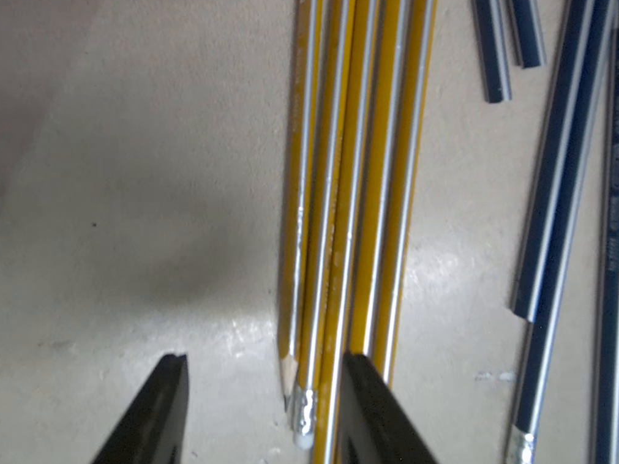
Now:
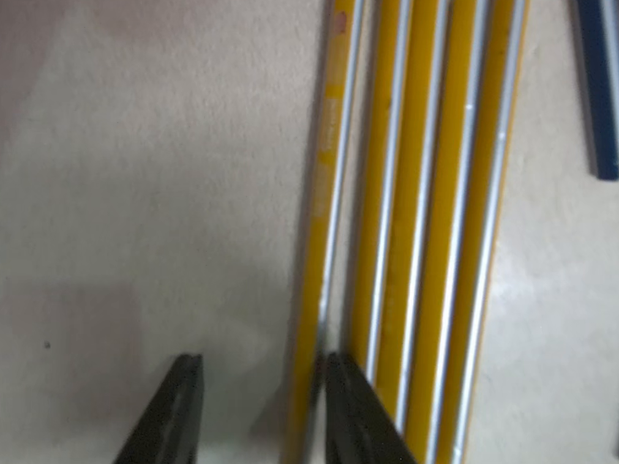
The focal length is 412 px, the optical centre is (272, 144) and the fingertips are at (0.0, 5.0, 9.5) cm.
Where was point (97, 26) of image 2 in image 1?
out of view
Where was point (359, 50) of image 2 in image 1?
[319, 10]
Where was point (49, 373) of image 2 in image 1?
[95, 246]
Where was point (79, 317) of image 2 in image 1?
[118, 203]
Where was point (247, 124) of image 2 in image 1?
[245, 60]
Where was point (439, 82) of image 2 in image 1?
[378, 31]
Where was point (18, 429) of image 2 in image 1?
[69, 290]
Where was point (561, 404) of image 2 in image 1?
[468, 268]
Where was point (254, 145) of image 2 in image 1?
[250, 75]
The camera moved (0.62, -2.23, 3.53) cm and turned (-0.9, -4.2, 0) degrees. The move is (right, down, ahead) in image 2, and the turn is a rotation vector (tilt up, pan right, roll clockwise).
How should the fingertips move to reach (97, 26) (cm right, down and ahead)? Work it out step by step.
Same point in image 1: out of view, so can't triangulate
Depth by eye ≈ 8.8 cm
Right of the camera = (x - centre x) · depth / focal length = (97 - 272) · 8.8 / 412 = -3.7 cm
Down from the camera = (y - centre y) · depth / focal length = (26 - 144) · 8.8 / 412 = -2.5 cm
Offset = (right, down, depth) - fingertips = (-3.7, -2.5, 8.8) - (0.0, 5.0, 9.5) = (-3.7, -7.5, -0.7) cm
Would closing now pinch that exact spot? no
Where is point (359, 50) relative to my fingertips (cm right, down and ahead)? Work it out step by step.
Same point in image 1: (319, 10)
Lens distortion: small, but non-square pixels can throw off triangulation
Depth by eye ≈ 9.0 cm
Right of the camera ≈ 1.9 cm
Down from the camera ≈ -1.9 cm
Offset = (right, down, depth) - fingertips = (1.9, -1.9, 9.0) - (0.0, 5.0, 9.5) = (1.9, -6.9, -0.5) cm
Would closing now pinch that exact spot? no
